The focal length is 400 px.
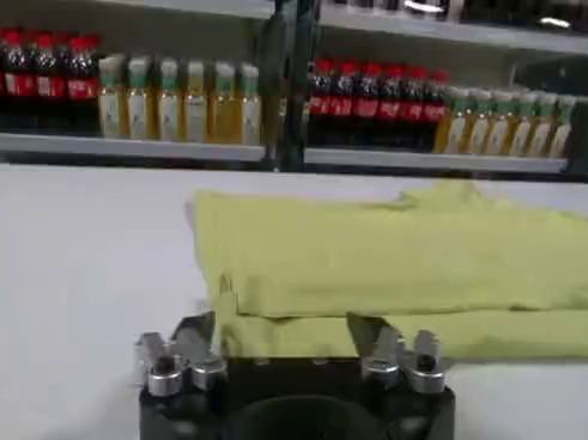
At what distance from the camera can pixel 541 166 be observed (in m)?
1.328

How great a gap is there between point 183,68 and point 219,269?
0.865 meters

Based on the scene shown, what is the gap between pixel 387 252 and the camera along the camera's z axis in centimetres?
38.8

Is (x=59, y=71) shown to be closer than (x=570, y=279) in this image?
No

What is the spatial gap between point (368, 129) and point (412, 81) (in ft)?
0.589

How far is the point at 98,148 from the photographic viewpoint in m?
0.960

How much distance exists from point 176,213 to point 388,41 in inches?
47.62

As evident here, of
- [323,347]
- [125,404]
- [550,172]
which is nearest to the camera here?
[125,404]

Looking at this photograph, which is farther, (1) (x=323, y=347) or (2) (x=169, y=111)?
(2) (x=169, y=111)

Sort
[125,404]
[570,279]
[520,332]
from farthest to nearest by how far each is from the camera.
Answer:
[570,279], [520,332], [125,404]

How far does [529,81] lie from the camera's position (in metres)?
1.529

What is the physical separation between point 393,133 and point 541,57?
2.280 ft

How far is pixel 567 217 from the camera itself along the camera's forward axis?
0.555m

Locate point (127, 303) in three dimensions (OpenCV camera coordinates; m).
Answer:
(-0.112, 0.056, 0.255)

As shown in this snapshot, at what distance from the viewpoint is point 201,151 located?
40.51 inches

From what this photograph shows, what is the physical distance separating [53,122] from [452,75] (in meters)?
1.344

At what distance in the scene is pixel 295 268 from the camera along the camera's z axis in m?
0.334

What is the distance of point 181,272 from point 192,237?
0.219 feet

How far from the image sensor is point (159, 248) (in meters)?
0.334

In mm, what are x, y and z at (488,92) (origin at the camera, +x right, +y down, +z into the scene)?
(574, -379, 1230)

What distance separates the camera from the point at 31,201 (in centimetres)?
39.1

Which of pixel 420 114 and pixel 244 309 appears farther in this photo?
pixel 420 114

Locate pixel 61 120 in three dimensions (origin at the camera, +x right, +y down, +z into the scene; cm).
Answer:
(-58.7, -25.3, 95.0)
